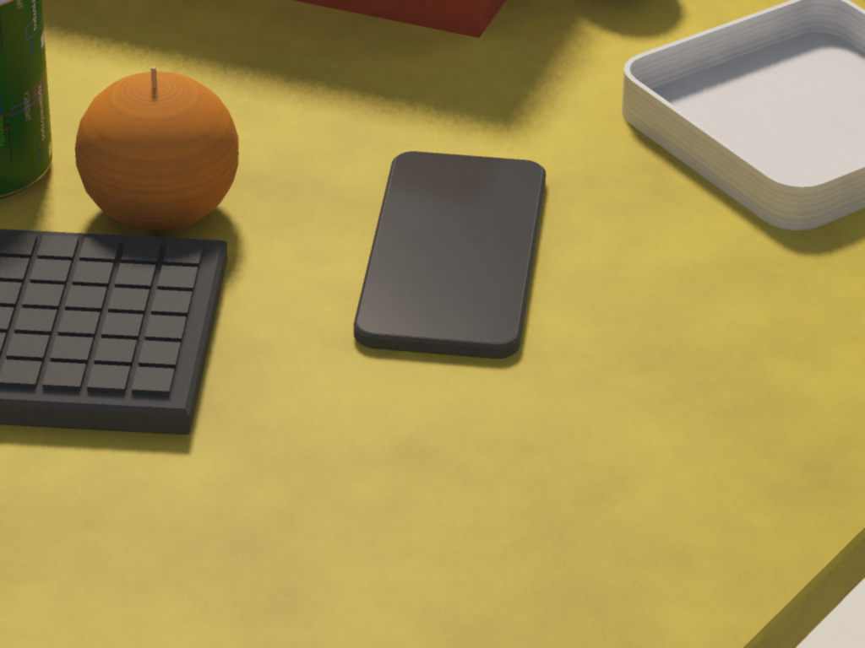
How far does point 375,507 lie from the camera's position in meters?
1.19

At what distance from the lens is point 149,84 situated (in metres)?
1.32

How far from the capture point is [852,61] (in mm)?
1482

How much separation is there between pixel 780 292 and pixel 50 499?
35.2 centimetres

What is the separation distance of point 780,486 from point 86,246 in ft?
1.10

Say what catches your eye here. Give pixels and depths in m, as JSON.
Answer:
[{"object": "phone", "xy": [452, 256], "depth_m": 1.325}]

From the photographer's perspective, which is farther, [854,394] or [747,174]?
[747,174]

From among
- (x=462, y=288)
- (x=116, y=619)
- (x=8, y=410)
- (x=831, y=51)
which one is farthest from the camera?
(x=831, y=51)

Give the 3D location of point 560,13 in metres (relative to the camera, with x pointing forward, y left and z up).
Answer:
(1.522, -0.067, 0.163)

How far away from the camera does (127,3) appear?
1522 millimetres

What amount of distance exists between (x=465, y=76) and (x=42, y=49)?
231 mm

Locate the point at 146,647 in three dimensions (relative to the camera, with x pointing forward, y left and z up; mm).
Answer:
(1120, 110, -125)

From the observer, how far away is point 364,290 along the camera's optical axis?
130.2 cm

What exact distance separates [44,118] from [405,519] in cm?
30.7

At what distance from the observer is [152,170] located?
1307mm

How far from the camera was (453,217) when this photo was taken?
1350 millimetres

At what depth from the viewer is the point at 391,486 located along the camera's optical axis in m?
1.20
